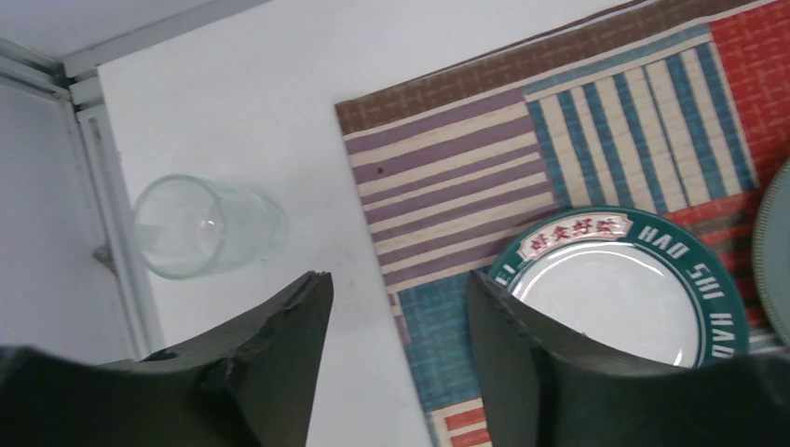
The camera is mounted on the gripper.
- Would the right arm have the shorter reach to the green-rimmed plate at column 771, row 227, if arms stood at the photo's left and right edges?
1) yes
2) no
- 1
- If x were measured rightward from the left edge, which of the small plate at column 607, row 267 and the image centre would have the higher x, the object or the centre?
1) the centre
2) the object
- 2
